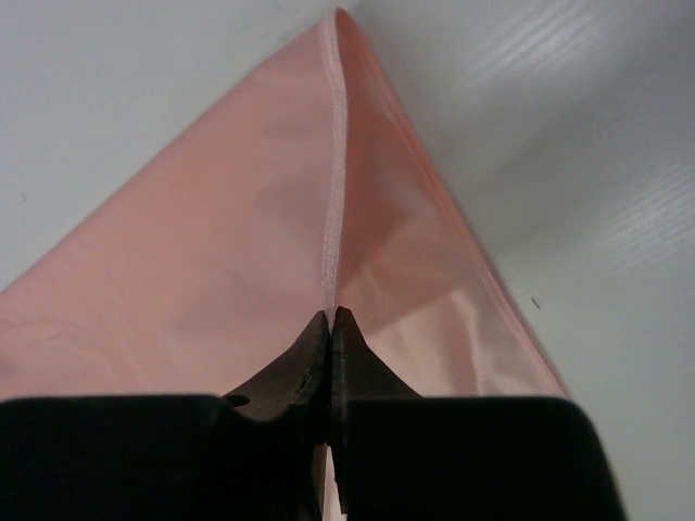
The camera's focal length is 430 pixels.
Operator: Find the depth of the surface at x=93, y=380.
[a] 715 mm
[b] 3069 mm
[c] 345 mm
[d] 1481 mm
Robot: c
Operator: Which is closest to the camera between the surface at x=279, y=122 and the surface at x=38, y=409?
[a] the surface at x=279, y=122
[b] the surface at x=38, y=409
Robot: b
Operator: What's the depth to the surface at x=504, y=293?
[a] 77 mm
[b] 216 mm
[c] 129 mm
[d] 46 mm
Robot: b
